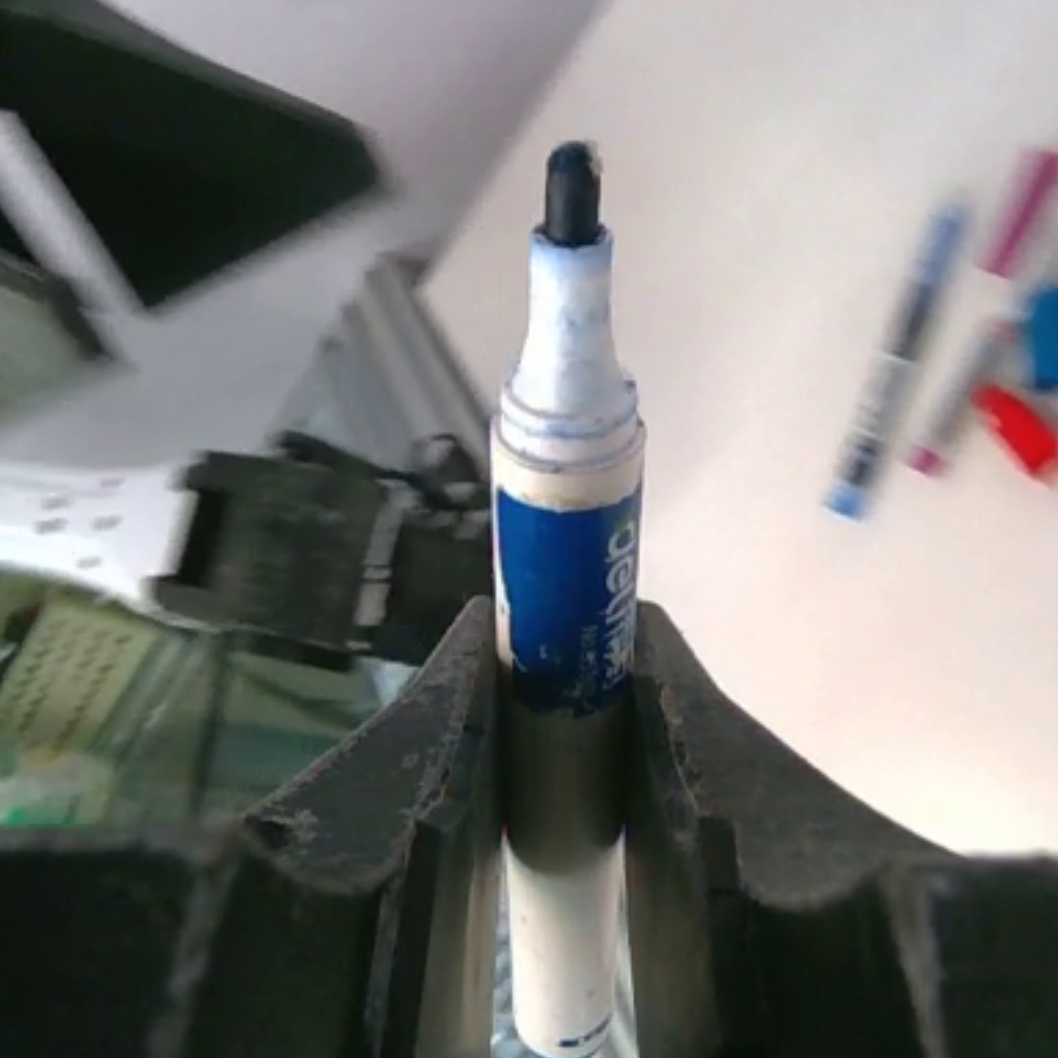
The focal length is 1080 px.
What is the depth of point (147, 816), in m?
0.806
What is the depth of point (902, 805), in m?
0.330
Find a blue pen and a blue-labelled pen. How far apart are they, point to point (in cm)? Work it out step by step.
Blue pen: at (883, 409), depth ≈ 37.2 cm
Blue-labelled pen: at (568, 439), depth ≈ 9.9 cm
Difference in the image plane ≈ 10.8 cm
Depth difference = 37.2 - 9.9 = 27.3 cm
Total distance = √(difference in the image plane² + depth difference²) = √(10.8² + 27.3²) = 29.4 cm
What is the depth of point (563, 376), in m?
0.097
